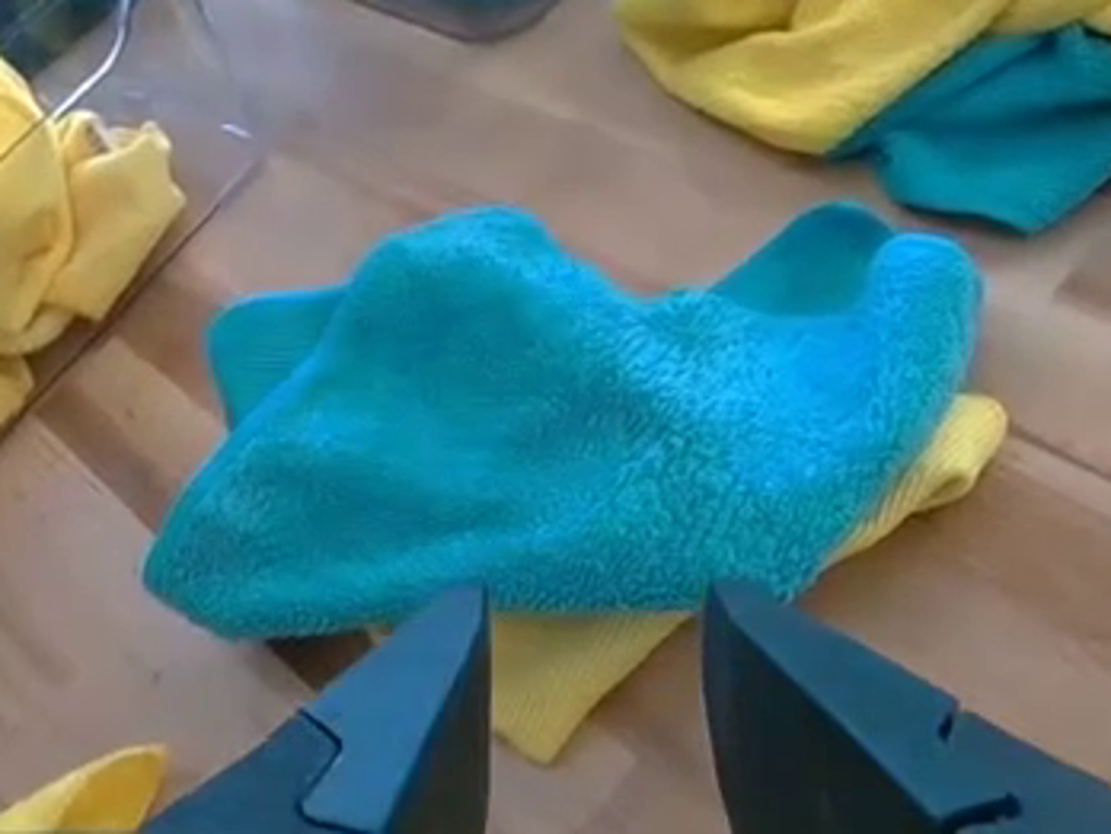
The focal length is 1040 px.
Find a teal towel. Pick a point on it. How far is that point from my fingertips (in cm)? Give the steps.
Where the fingertips would meet: at (614, 622), depth ≈ 10.9 cm
Teal towel: at (573, 429), depth ≈ 26.8 cm
Ahead = object depth − fingertip depth = 26.8 − 10.9 = 15.9 cm
Right of the fingertips ≈ 0.5 cm
Down from the fingertips ≈ -2.3 cm
Total distance = √(ahead² + right² + down²) = √(15.9² + 0.5² + (-2.3)²) = 16.1 cm
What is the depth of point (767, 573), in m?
0.24
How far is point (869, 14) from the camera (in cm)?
34.4
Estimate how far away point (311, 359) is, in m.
0.32
